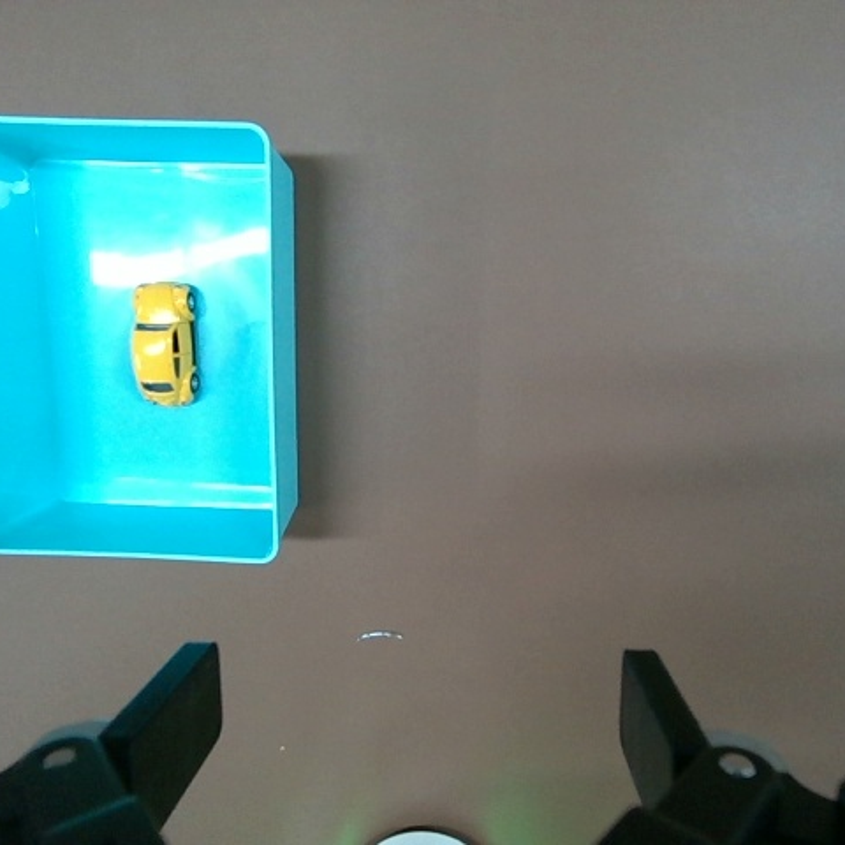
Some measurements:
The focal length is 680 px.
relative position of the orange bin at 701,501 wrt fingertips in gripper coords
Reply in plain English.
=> I don't see an orange bin.
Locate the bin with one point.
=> 286,335
